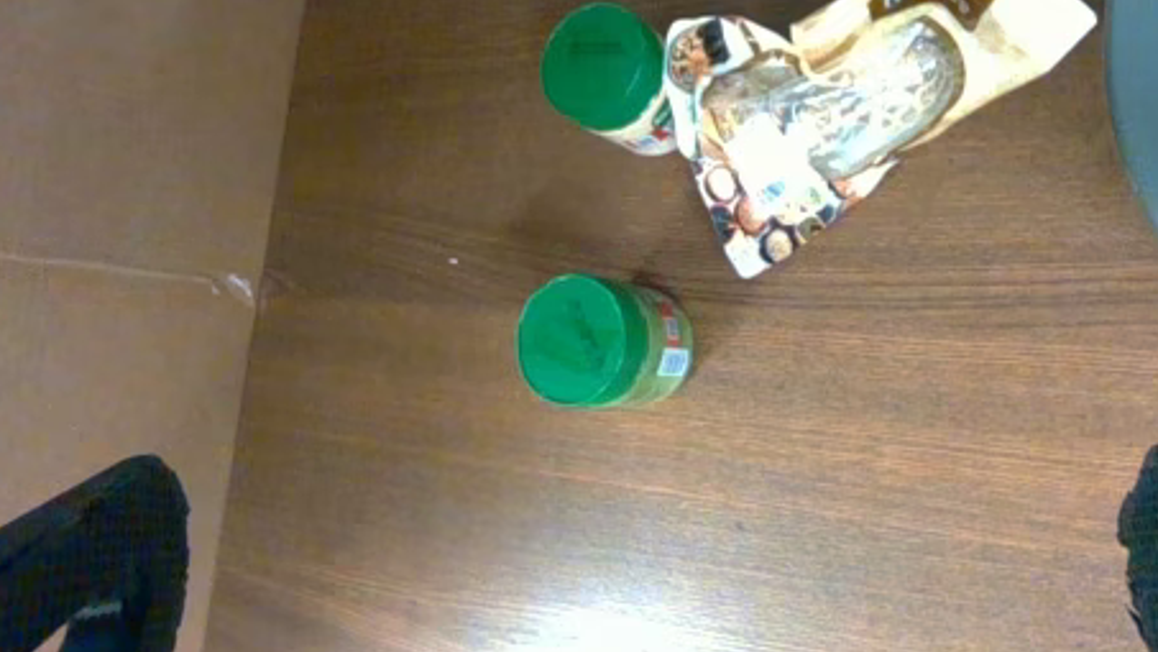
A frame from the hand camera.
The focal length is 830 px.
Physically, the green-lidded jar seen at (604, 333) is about 9.4 centimetres in length.
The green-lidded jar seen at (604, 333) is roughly 6.2 centimetres across.
